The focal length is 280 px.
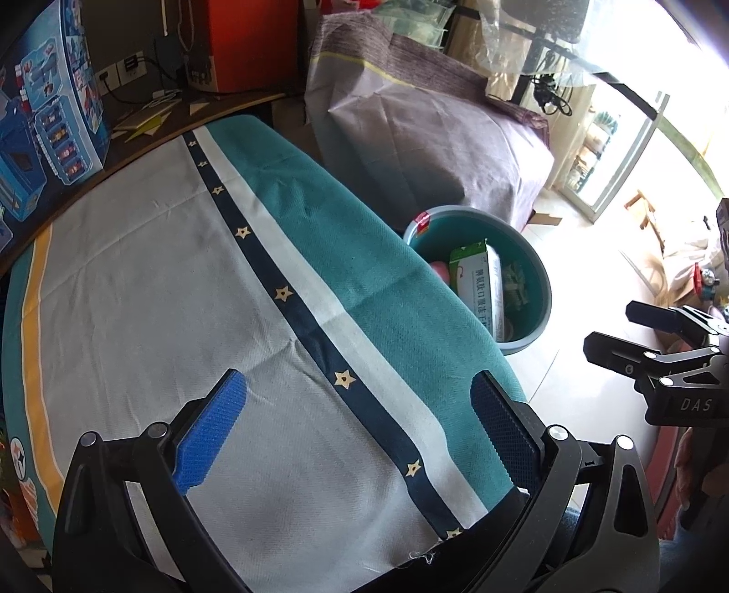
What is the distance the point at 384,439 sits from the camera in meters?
0.182

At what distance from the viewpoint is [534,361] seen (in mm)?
731

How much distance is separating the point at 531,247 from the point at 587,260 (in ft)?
3.577

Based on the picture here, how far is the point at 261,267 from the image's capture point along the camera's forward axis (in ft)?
0.810

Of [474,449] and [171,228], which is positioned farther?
[171,228]

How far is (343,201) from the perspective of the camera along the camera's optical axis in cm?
29.9

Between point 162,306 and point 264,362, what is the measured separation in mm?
119

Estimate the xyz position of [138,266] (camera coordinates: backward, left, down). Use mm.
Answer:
(-237, 238, -33)

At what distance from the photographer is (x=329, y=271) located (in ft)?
0.818

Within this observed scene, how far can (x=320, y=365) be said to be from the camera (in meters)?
0.207

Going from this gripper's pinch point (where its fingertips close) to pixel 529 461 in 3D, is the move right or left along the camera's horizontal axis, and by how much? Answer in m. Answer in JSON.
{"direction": "right", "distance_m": 0.051}

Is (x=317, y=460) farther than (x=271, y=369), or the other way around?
(x=271, y=369)

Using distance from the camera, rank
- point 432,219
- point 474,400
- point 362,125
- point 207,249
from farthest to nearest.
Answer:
point 362,125, point 432,219, point 207,249, point 474,400

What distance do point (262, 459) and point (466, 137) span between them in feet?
1.823

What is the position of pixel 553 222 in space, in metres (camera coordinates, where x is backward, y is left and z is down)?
(-0.606, -0.543, -0.201)

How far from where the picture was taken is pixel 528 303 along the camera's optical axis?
1.195 ft

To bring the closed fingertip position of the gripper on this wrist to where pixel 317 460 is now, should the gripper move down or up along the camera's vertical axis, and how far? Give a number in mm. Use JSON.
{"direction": "down", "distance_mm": 80}

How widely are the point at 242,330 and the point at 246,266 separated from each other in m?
0.065

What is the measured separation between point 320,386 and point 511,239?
1.201 ft

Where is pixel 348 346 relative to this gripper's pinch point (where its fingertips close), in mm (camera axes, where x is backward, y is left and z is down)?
(-87, 6, 5)

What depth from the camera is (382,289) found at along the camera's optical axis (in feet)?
0.809

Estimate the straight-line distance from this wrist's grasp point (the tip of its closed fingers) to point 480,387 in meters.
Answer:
0.059

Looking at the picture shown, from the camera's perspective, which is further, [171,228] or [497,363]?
[171,228]

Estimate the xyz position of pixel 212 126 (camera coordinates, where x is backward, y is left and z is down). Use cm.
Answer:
(-38.8, 25.9, -30.6)

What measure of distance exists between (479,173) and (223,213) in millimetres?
396

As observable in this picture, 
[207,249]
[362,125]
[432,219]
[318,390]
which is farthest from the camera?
[362,125]

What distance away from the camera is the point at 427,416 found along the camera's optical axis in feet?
0.630
